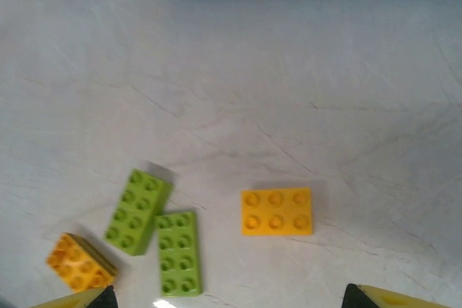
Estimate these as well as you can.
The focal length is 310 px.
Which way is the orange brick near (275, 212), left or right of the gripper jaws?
right

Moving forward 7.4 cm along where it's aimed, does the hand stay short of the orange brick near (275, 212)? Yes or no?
yes

